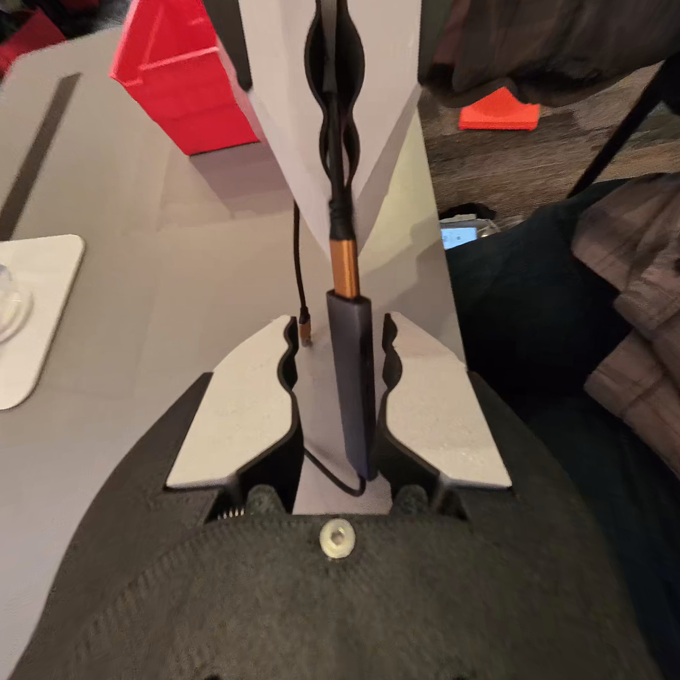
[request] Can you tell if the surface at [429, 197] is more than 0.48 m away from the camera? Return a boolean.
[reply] False
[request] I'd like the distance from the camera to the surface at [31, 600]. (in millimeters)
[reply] The surface at [31, 600] sits about 243 mm away.
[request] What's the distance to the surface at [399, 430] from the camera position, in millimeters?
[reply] I'd say 72 mm.
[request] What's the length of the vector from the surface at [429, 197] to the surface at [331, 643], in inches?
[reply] It comes to 13.5 in.
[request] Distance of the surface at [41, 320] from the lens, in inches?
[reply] I'd estimate 13.3 in.
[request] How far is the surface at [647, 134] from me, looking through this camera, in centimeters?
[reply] Maybe 106.1 cm.
